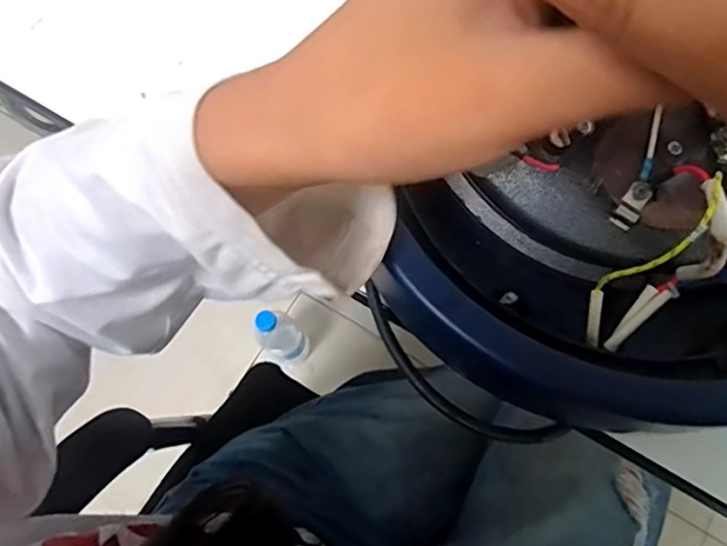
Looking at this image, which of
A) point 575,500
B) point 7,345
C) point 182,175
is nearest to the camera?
point 182,175

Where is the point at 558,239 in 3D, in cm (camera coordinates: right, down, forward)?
(9.8, -1.7, 28.8)

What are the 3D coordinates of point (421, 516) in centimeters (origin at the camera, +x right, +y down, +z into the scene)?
(4.7, 18.9, 47.5)

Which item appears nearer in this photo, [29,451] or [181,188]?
[181,188]

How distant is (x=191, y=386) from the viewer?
2.790ft

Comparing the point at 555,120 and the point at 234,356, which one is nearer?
the point at 555,120

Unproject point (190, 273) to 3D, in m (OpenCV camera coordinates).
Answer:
(-0.080, -0.001, 0.283)

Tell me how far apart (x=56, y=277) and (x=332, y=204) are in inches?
4.49

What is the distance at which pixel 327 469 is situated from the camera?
18.43 inches

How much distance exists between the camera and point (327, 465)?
47.0 centimetres

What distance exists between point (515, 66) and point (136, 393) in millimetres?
814

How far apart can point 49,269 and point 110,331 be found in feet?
0.151

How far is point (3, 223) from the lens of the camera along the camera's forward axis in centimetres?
23.7

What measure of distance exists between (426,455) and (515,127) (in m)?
0.421

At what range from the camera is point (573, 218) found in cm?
28.0

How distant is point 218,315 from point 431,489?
18.25 inches

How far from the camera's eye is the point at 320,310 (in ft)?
3.549

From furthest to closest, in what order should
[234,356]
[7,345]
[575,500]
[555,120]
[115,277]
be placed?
[234,356] → [575,500] → [7,345] → [115,277] → [555,120]

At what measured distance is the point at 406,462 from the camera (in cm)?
48.4

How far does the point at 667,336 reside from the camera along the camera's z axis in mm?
295

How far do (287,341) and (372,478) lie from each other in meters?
0.536

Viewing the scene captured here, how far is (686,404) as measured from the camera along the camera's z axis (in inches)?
8.98

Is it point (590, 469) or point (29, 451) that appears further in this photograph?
point (590, 469)
